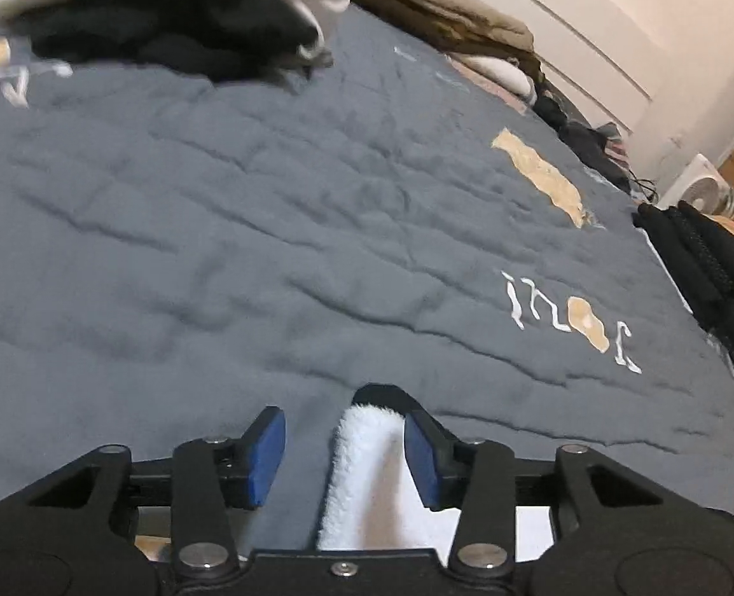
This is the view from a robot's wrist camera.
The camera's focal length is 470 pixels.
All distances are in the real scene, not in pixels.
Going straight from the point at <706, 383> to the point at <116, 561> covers 0.678 m.
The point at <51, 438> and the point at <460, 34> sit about 1.281 m from each other.
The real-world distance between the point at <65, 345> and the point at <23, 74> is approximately 0.227 m.
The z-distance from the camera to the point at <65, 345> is 0.151 m.
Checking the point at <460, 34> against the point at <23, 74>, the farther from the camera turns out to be the point at <460, 34>.
